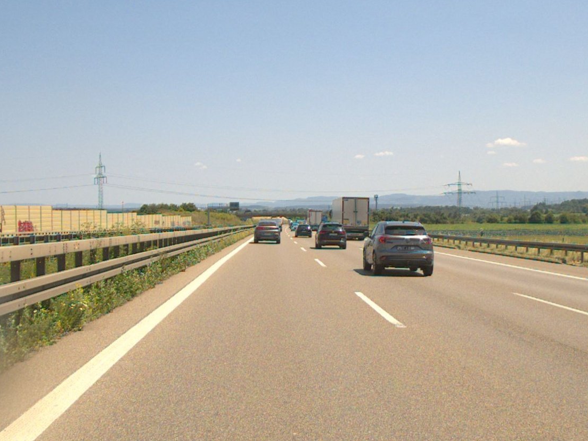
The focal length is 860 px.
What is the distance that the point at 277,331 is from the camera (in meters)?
12.1

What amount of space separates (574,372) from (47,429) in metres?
5.54

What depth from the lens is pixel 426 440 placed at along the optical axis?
6.11 metres

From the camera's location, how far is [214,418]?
266 inches

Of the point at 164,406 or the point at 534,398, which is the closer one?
the point at 164,406

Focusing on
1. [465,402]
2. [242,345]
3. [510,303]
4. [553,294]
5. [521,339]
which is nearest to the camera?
[465,402]

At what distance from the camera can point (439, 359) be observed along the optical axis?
984 centimetres

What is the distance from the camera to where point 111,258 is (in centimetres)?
1926

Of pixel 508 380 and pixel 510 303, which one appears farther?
pixel 510 303

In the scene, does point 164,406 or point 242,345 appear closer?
point 164,406

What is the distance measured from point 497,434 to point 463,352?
159 inches

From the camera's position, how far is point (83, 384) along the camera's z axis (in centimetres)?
808

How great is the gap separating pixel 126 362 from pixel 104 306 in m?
5.51

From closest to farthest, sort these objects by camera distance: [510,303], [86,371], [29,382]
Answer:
[29,382], [86,371], [510,303]

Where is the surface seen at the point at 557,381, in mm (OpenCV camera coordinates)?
(2621, 1527, 8573)

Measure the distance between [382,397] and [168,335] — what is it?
463cm

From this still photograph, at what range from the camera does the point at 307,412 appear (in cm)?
699

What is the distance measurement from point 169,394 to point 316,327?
515cm

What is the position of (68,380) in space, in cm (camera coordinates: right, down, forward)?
(-214, 145, 818)

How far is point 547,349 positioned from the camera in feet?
35.2

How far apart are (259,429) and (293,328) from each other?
5.96 metres

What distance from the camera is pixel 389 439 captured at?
6.13 metres

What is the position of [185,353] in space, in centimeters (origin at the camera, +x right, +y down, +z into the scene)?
(-127, 147, 998)
